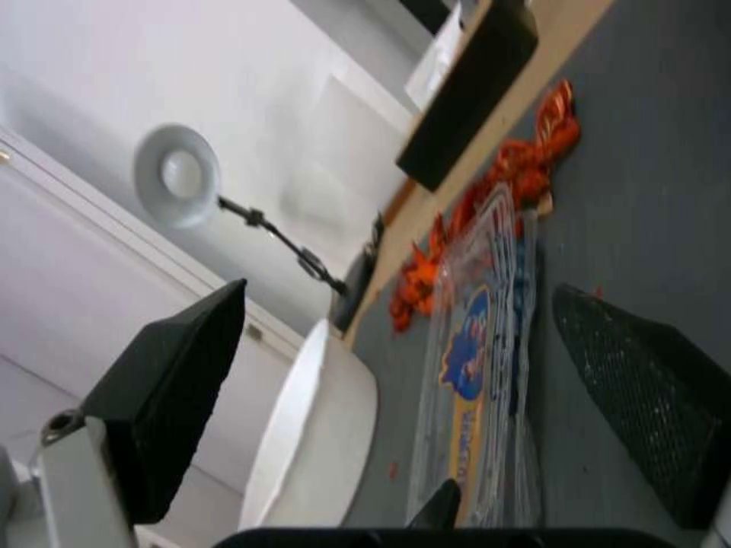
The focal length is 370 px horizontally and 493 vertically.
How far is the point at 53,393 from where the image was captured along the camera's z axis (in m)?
1.05

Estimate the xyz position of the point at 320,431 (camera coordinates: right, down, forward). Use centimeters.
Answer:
(-5.0, 12.6, 40.0)

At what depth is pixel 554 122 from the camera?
0.34m

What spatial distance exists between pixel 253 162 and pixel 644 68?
783 mm

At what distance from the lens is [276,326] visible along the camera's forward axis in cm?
106.0

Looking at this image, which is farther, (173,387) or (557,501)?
(557,501)

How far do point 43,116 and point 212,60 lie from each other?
1.911ft

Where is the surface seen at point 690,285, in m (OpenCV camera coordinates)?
(0.167, 0.003, 0.189)

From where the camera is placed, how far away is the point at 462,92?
20.45 inches

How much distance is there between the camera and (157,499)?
71 mm

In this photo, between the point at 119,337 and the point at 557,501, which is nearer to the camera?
the point at 557,501

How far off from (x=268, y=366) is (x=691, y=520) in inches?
39.67

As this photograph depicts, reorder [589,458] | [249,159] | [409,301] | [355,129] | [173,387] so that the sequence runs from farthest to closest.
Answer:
[249,159]
[355,129]
[409,301]
[589,458]
[173,387]

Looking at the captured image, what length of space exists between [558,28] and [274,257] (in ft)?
2.64

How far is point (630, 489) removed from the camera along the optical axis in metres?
0.18

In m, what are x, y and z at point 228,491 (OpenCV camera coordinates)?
(-0.388, 0.454, 1.039)

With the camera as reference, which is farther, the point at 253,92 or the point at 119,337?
the point at 119,337

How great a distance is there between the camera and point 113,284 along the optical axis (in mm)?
982

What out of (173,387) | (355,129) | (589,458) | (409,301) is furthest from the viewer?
(355,129)

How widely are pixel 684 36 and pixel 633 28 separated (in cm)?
7.3

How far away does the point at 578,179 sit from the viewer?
30.6cm

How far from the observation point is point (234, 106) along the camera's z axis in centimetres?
82.1
